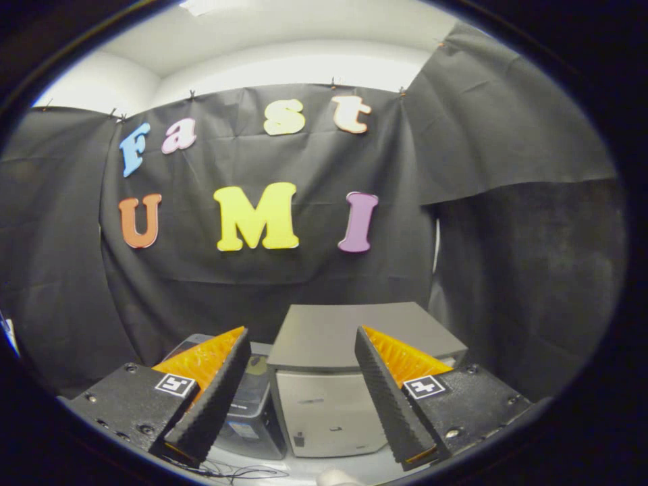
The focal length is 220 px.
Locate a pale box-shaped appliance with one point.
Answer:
(329, 412)

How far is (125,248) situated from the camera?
31.66 inches

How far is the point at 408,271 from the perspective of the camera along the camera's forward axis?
89.8cm

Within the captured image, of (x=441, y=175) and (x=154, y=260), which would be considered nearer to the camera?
(x=441, y=175)

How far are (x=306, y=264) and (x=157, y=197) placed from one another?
2.704ft

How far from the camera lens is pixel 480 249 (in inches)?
23.20

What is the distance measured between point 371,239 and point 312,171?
41.4cm

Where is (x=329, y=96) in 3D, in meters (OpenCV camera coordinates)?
(0.043, -0.830, 0.833)

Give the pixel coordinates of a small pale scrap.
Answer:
[337,478]

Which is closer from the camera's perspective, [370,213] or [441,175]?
[441,175]

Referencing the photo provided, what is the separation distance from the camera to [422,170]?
31.21 inches

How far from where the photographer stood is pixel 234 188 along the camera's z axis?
84.2cm

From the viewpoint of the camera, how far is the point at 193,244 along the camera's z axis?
85.6 cm

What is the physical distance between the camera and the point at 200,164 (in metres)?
0.819

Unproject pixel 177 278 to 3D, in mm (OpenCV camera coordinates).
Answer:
(-705, 197, 864)

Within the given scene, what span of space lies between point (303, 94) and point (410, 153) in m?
0.610

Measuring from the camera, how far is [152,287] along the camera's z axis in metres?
0.851

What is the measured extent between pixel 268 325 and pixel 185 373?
951 mm
